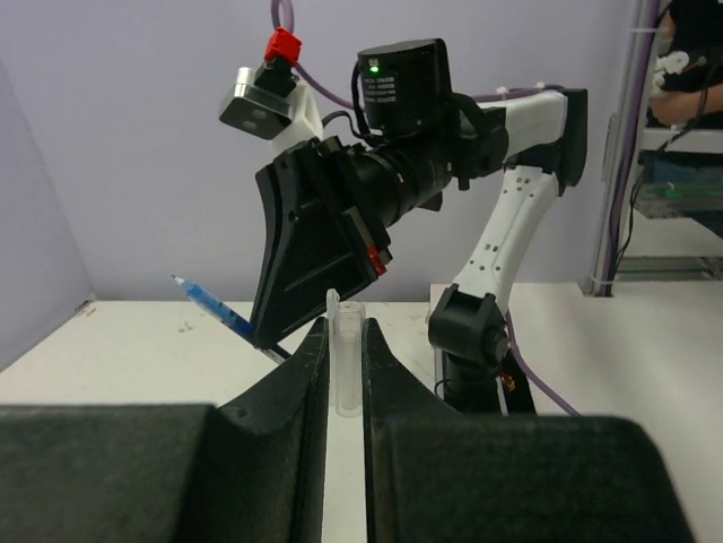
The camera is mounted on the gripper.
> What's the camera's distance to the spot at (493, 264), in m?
around 0.522 m
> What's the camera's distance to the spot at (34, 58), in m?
around 0.761 m
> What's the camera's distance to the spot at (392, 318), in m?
around 0.783 m
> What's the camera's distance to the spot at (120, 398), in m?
around 0.636 m
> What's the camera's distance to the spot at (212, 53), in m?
around 0.724 m
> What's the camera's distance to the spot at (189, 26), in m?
around 0.710 m
